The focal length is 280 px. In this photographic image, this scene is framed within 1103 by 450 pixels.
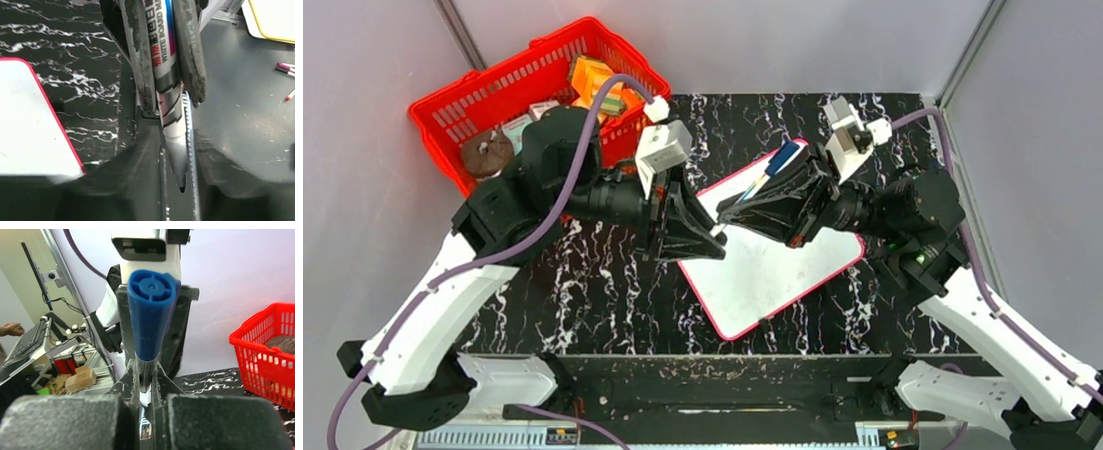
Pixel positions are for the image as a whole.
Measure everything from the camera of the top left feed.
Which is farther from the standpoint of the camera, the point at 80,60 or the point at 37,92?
the point at 80,60

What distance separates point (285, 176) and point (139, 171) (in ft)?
2.151

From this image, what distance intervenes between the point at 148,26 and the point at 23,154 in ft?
1.476

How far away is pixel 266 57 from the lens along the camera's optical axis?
2.614 ft

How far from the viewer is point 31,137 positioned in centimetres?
50.7

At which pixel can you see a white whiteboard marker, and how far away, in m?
[154, 31], 0.094 m

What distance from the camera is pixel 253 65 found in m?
0.771

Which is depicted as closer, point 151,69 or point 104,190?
point 104,190

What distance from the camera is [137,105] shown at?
2.120 feet

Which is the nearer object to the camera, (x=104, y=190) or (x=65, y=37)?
(x=104, y=190)

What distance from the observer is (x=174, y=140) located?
11.6 centimetres

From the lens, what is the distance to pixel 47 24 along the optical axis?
0.693 m

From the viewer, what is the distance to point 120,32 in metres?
0.136

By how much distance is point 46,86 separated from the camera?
62.2 centimetres

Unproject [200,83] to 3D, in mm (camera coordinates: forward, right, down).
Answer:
(95, 18, -10)

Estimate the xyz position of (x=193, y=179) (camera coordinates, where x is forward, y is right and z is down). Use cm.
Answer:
(58.1, 9.7, 14.6)

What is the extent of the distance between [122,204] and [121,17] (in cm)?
10.4

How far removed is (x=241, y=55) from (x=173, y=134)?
0.733 meters
